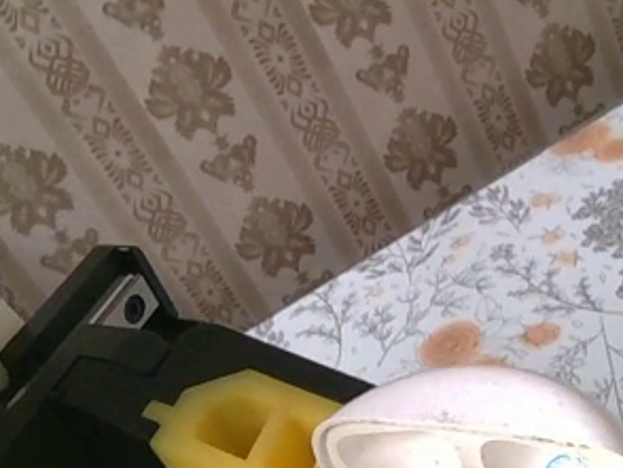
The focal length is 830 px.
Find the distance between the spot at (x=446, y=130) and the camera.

27.3 in

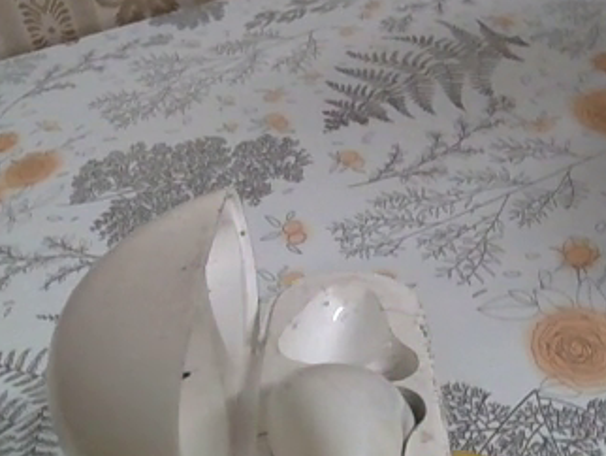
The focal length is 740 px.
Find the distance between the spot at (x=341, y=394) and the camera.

2.6 in

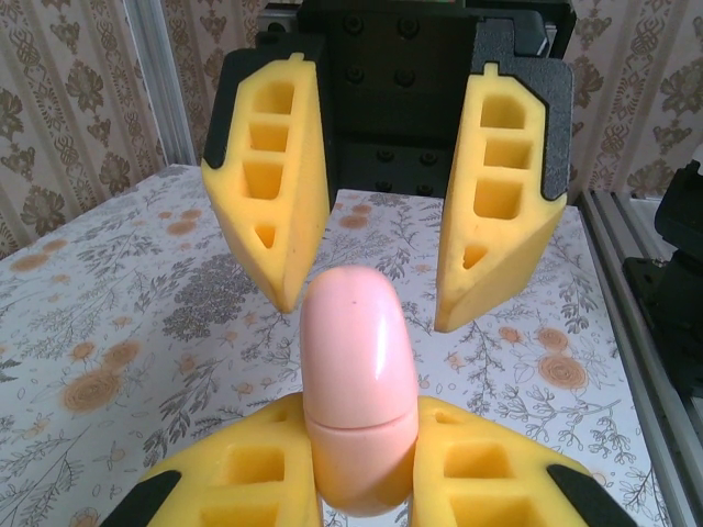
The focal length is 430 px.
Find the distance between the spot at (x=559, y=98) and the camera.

4.1 in

